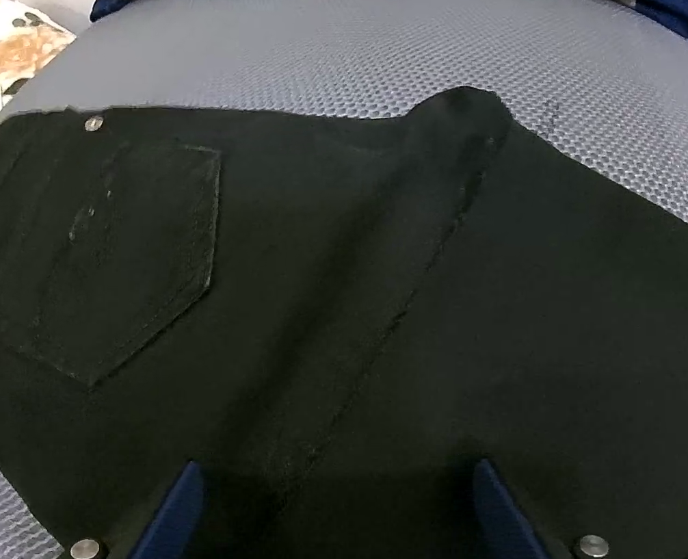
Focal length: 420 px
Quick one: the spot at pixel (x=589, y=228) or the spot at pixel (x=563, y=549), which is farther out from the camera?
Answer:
the spot at pixel (x=589, y=228)
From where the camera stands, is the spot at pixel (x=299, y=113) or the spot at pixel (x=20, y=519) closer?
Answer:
the spot at pixel (x=20, y=519)
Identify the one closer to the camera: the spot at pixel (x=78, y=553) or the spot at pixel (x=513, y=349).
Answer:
the spot at pixel (x=78, y=553)
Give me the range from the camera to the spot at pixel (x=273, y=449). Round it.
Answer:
about 12 cm
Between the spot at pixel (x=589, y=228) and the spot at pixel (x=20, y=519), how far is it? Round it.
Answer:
about 25 cm
